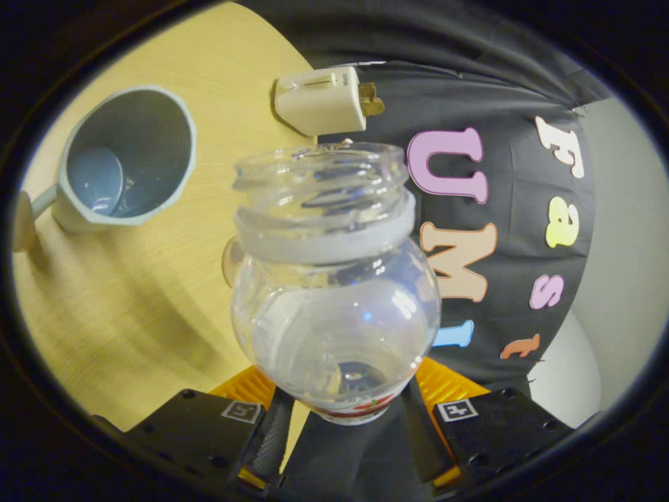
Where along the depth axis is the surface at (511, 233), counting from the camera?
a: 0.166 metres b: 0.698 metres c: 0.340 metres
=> b
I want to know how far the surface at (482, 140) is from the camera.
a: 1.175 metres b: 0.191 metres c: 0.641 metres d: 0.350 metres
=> c
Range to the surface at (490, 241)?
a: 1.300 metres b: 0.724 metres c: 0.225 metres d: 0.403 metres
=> b
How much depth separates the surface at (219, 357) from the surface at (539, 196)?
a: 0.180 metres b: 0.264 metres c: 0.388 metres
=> c
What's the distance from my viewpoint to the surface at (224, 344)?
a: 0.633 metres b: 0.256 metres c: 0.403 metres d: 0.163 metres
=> b
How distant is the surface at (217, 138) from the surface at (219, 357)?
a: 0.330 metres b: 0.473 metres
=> a
